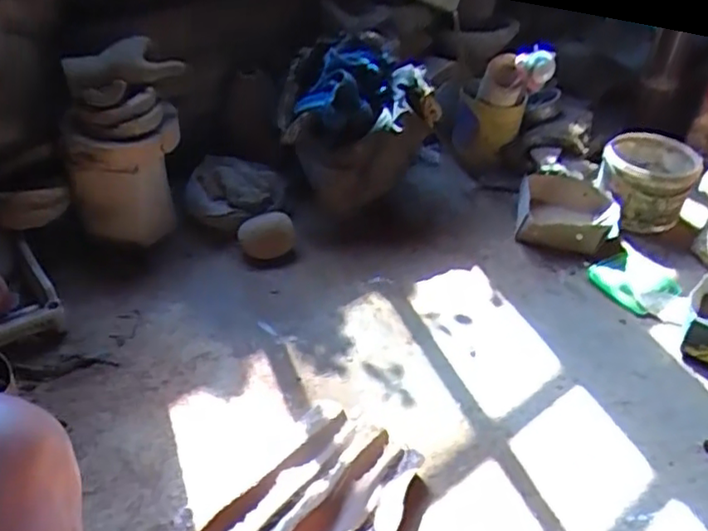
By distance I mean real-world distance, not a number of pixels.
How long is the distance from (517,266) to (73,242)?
86.1 centimetres

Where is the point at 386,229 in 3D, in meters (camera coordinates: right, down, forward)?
(0.064, -0.073, 1.307)

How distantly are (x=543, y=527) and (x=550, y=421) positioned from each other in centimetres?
17.0

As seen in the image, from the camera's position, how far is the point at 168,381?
3.228ft

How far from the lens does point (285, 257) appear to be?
1.235 m

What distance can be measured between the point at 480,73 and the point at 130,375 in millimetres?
1004

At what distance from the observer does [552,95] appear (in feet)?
4.843

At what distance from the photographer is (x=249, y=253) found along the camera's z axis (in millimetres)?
1222

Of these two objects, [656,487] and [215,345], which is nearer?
[656,487]

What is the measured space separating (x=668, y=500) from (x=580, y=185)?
0.704 meters

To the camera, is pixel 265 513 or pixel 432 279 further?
pixel 432 279

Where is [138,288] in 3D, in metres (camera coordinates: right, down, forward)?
(-0.393, 0.042, 1.156)

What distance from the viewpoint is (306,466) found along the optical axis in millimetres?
843

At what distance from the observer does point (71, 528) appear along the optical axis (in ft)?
1.286

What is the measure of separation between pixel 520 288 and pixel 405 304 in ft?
0.723

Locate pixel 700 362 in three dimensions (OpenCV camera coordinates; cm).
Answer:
(55.2, 15.4, 106.3)

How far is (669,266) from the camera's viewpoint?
4.032ft

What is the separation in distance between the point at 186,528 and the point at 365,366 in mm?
380

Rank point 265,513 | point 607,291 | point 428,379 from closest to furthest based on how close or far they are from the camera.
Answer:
1. point 265,513
2. point 428,379
3. point 607,291

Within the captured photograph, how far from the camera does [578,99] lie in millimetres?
1512

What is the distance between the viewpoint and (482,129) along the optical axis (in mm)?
1412

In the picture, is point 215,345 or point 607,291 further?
point 607,291

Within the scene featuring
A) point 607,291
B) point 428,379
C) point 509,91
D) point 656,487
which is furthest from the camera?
point 509,91
